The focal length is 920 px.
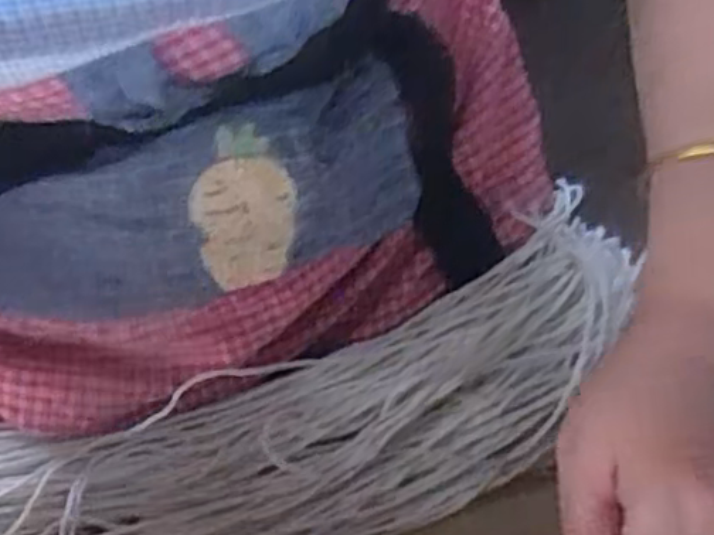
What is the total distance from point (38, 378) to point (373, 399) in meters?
0.157

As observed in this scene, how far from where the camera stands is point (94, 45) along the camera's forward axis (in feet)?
0.842

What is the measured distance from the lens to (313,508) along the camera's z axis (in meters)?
0.442

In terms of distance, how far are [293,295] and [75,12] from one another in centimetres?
18.9

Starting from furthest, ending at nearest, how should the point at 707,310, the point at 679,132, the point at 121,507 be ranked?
1. the point at 121,507
2. the point at 679,132
3. the point at 707,310

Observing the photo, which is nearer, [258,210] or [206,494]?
[258,210]

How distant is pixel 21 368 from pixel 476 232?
0.224 metres

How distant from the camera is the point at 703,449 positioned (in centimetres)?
29.3

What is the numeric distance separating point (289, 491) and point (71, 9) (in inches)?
10.45

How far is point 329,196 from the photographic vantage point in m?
0.367

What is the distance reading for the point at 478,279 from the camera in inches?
18.47

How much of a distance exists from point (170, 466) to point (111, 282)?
0.113m

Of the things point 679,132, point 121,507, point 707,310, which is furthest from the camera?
point 121,507

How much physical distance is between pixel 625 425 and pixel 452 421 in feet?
0.472

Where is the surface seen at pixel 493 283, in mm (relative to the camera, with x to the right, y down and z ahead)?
(67, 9, 468)

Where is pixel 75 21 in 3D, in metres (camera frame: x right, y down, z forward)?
(-0.078, -0.068, 0.250)

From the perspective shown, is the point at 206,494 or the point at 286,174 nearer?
the point at 286,174

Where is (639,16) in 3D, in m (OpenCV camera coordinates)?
(0.109, -0.098, 0.385)

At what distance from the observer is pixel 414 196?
0.396 m

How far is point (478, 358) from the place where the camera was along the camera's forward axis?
0.438 metres

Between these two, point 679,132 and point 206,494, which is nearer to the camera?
point 679,132

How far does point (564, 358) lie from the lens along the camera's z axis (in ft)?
1.476

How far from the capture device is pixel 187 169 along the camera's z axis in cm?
33.7
